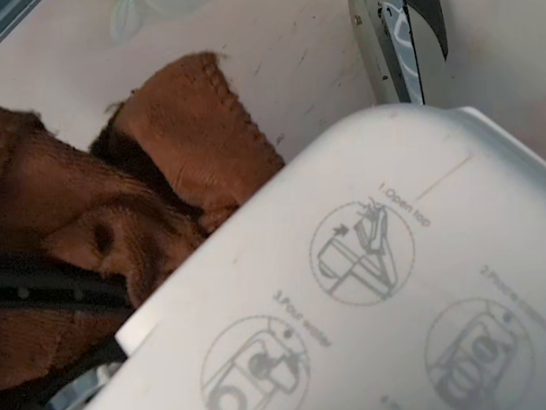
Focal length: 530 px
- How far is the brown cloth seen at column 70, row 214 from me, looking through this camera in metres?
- That's 0.15 meters.
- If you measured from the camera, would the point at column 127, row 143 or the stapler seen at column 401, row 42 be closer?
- That would be the point at column 127, row 143.
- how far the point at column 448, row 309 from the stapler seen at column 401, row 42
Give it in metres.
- The distance is about 0.31 meters.
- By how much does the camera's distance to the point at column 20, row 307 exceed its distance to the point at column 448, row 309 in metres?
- The point at column 20, row 307 is farther by 0.03 meters.
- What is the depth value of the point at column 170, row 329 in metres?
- Its depth is about 0.12 meters.
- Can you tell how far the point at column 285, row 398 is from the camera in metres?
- Roughly 0.11 meters.
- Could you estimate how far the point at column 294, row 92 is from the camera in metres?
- Its depth is about 0.42 meters.
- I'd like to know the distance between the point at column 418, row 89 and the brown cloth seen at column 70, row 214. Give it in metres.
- I'd say 0.28 meters.
